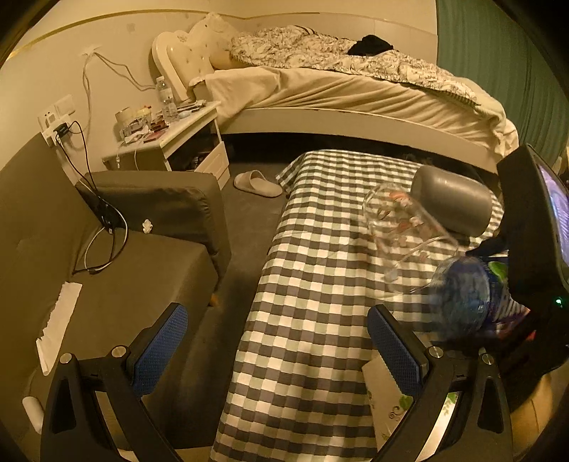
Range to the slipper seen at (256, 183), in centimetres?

About 110.6 cm from the camera.

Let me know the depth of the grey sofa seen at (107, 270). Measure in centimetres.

That's 47.7 cm.

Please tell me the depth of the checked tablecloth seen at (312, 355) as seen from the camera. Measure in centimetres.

It's about 15.5 cm away.

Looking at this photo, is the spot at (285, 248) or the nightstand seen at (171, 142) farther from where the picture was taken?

That's the nightstand seen at (171, 142).

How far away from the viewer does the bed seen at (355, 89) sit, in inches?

Estimated at 30.5 in.

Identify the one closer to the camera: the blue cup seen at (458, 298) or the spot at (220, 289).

Going with the blue cup seen at (458, 298).

